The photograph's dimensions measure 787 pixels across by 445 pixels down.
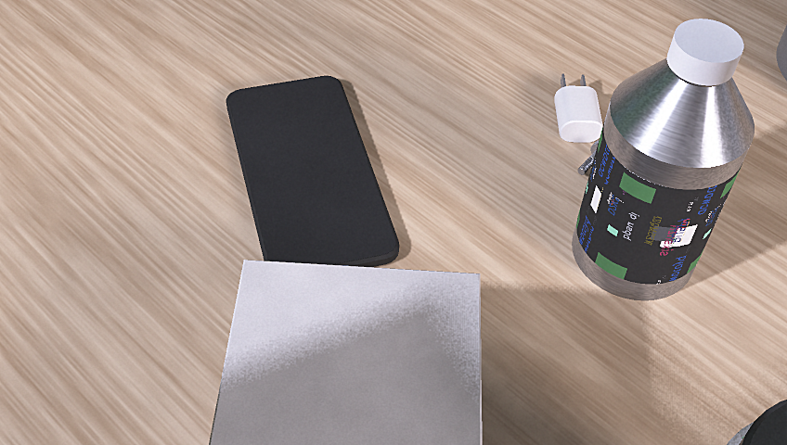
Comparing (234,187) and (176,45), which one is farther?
(176,45)

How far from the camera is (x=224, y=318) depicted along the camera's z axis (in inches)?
19.45

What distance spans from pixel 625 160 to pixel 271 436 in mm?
209

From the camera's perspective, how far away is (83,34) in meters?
0.636

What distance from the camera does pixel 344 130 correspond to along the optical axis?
0.574 metres

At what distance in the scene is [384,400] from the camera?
0.369 metres

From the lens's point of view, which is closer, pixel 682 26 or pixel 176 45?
pixel 682 26

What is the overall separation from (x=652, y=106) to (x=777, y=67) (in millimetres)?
252

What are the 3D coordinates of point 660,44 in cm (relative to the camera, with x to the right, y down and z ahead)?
(18.1, -12.1, 64.9)

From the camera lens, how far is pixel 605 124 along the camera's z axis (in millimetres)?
462

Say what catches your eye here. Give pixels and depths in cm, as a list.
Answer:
- bottle (664, 166): 43.4 cm

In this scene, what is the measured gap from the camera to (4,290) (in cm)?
50.1

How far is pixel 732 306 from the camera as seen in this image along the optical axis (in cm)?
51.0

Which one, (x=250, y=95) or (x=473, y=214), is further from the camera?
(x=250, y=95)

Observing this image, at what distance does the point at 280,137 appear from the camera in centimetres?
56.8

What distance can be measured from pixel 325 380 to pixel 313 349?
15mm

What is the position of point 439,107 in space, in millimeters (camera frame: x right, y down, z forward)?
(29, -73, 602)

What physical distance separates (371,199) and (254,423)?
20.3 cm
